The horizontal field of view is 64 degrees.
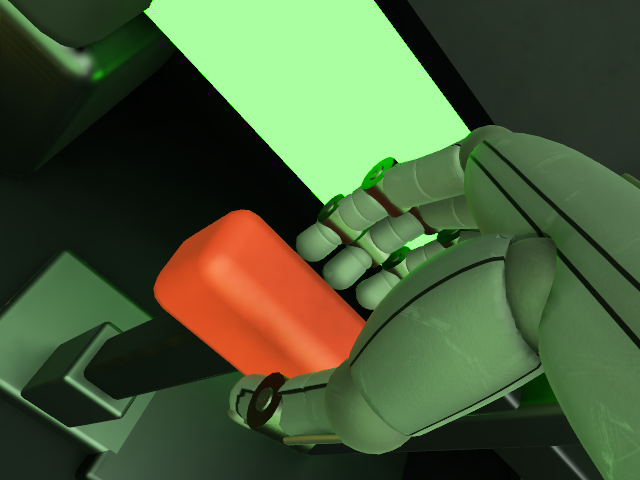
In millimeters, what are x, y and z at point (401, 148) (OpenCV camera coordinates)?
(44, -49, 273)

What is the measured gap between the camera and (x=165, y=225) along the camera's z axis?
0.41 metres

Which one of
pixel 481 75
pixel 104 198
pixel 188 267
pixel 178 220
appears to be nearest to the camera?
pixel 188 267

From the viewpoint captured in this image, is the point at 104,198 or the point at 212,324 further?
the point at 104,198

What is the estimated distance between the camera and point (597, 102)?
1722mm

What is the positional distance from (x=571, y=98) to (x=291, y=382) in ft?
6.29

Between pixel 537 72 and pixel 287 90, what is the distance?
5.639 feet

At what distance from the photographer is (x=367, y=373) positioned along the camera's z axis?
0.09m

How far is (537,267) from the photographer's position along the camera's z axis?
7.6 cm

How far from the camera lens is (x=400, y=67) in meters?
0.27

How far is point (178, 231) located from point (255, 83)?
0.620ft

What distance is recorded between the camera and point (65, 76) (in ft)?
0.81

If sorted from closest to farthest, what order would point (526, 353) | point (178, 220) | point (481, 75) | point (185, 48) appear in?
1. point (526, 353)
2. point (185, 48)
3. point (178, 220)
4. point (481, 75)

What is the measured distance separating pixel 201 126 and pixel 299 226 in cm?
13.4

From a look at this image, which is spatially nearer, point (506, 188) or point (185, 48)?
point (506, 188)

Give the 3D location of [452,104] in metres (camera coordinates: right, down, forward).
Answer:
(0.224, -0.230, 0.861)

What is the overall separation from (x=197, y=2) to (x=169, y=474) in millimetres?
279

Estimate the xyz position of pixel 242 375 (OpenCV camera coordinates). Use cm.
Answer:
(-5.9, 10.3, 38.7)

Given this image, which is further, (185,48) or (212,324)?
(185,48)

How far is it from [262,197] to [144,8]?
252 millimetres

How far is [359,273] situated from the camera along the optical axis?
0.17 m

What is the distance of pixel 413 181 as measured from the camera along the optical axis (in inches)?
5.33

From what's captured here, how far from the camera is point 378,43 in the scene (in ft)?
0.86
